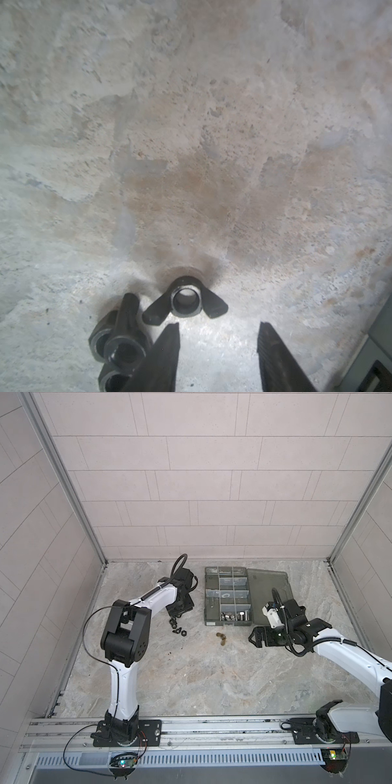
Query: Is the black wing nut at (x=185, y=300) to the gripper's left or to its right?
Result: left
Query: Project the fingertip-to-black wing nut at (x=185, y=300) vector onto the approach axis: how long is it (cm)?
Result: 2.1
